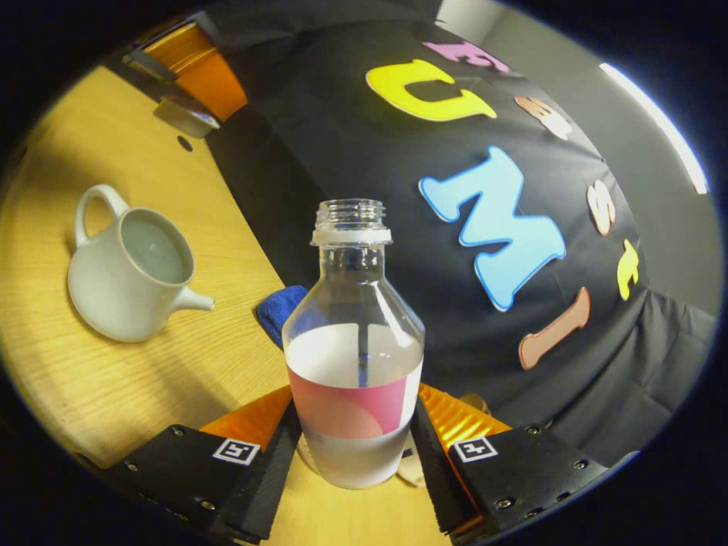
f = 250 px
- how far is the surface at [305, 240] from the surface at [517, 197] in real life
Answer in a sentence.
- The vector from the surface at [517, 197] to the surface at [305, 240] has a length of 46.6 cm.
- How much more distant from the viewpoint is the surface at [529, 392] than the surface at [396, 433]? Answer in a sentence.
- Taking the surface at [396, 433] as the reference, the surface at [529, 392] is farther away by 38.9 cm.
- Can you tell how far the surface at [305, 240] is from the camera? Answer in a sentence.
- The surface at [305, 240] has a depth from the camera of 44.8 cm.
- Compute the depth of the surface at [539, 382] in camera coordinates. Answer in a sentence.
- The distance from the camera to the surface at [539, 382] is 48.2 cm.
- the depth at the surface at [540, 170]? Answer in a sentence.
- The distance between the camera and the surface at [540, 170] comes out to 45.6 cm.
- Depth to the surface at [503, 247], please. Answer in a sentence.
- From where the picture was taken, the surface at [503, 247] is about 44.4 cm away.
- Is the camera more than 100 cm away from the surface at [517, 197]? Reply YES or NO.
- NO
